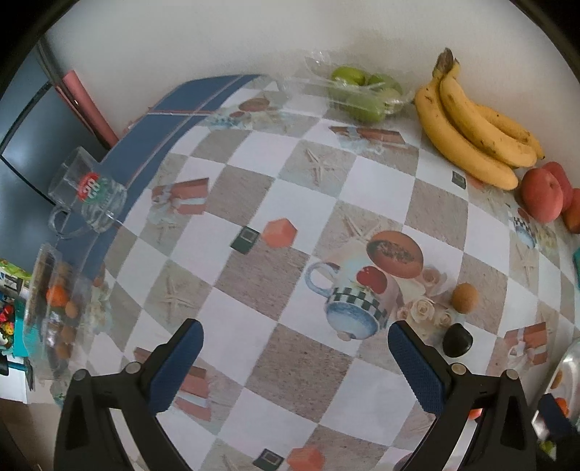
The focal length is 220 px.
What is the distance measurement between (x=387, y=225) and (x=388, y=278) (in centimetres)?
4.9

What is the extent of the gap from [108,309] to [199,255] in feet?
0.494

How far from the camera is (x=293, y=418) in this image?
142 mm

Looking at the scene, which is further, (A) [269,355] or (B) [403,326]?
(A) [269,355]

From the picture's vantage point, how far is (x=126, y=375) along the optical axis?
0.180 feet

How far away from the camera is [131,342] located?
178mm

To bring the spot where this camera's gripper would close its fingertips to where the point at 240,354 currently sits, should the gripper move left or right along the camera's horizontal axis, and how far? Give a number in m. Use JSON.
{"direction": "left", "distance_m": 0.043}

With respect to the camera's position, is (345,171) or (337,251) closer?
(337,251)

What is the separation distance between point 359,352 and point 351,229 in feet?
0.347

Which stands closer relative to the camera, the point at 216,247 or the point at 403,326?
the point at 403,326

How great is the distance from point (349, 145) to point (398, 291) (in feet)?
0.555

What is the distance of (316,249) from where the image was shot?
191mm

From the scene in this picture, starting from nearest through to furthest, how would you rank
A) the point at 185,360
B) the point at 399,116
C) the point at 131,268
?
the point at 185,360, the point at 131,268, the point at 399,116

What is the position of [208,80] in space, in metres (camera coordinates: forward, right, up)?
(0.378, -0.202, 0.416)

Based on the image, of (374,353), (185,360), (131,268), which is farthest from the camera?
(131,268)

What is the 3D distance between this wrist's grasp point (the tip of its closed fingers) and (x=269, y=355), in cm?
5.9

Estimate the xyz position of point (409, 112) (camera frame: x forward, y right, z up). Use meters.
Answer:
(0.250, 0.173, 0.213)

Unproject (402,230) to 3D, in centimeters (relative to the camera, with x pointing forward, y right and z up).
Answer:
(18.5, 9.9, 2.3)

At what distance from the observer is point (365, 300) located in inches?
6.70

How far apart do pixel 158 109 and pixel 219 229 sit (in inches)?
16.72

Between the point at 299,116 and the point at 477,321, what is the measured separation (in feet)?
1.042

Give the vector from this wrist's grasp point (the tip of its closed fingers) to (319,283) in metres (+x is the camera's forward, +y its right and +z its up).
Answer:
(0.050, 0.022, 0.012)

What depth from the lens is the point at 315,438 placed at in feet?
0.437

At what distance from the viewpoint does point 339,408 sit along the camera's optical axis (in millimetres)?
141

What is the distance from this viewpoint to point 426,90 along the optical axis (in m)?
0.178

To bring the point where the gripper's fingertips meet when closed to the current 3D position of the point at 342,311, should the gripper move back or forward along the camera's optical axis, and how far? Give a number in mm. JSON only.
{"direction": "forward", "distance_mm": 39}

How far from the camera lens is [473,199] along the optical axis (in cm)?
18.4
